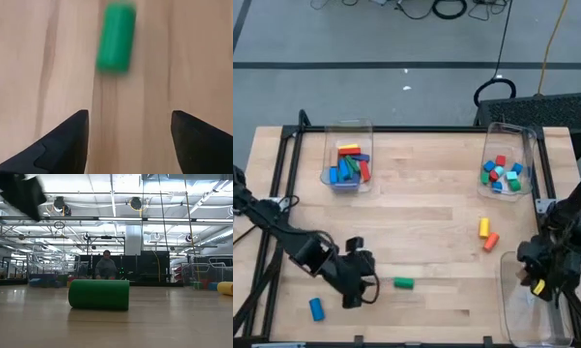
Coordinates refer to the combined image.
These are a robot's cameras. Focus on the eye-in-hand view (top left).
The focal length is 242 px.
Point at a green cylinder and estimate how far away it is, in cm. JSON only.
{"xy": [116, 46], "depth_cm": 21.0}
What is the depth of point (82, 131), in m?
0.090
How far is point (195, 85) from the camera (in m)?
0.239
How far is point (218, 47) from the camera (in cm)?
25.2
